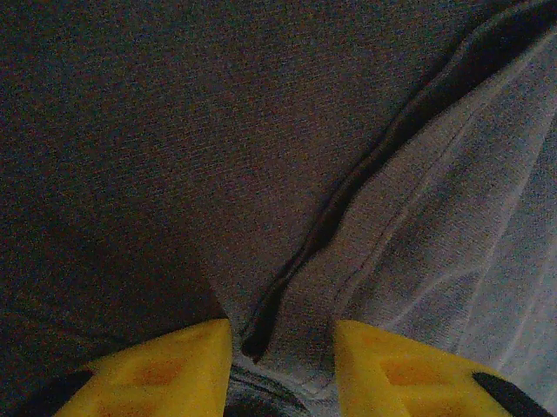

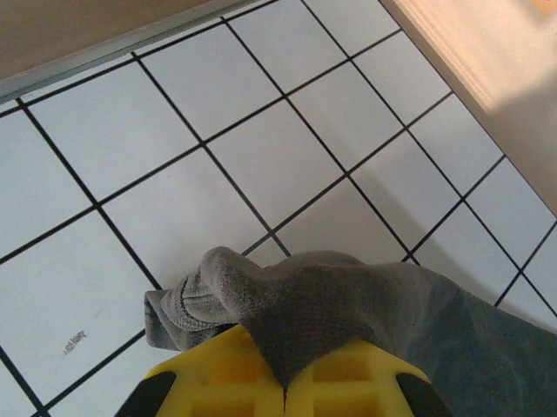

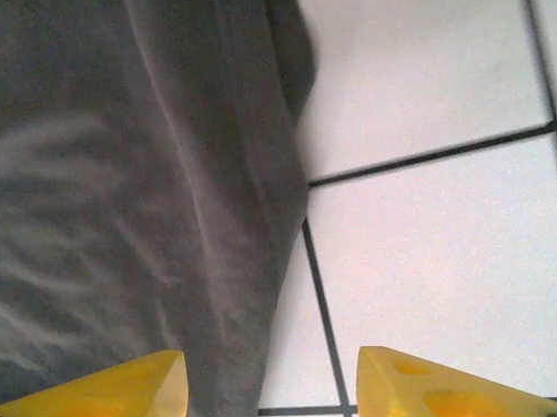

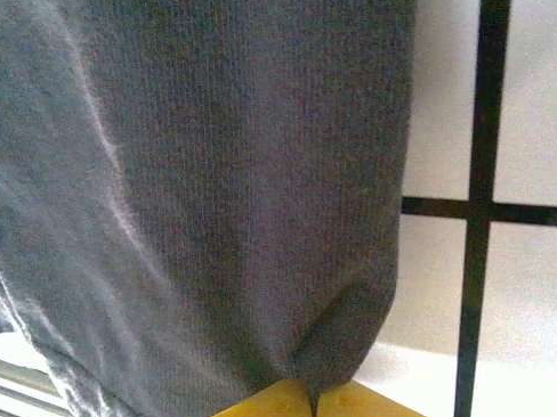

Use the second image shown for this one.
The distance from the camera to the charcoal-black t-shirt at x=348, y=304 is 84 mm.
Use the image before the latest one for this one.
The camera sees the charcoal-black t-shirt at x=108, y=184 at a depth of 225 mm.
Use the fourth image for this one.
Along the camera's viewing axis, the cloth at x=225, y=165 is 82 mm out.
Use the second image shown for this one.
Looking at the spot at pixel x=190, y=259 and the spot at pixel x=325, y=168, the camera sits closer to the spot at pixel x=190, y=259.
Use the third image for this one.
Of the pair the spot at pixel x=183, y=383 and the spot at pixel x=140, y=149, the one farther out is the spot at pixel x=140, y=149.
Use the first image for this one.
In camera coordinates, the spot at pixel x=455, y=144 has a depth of 93 mm.
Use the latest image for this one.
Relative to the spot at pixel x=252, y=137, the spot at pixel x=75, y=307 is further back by 54 mm.
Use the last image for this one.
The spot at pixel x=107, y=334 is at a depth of 129 mm.
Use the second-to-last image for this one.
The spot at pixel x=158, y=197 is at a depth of 215 mm.
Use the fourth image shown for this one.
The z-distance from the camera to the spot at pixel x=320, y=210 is 77 mm.
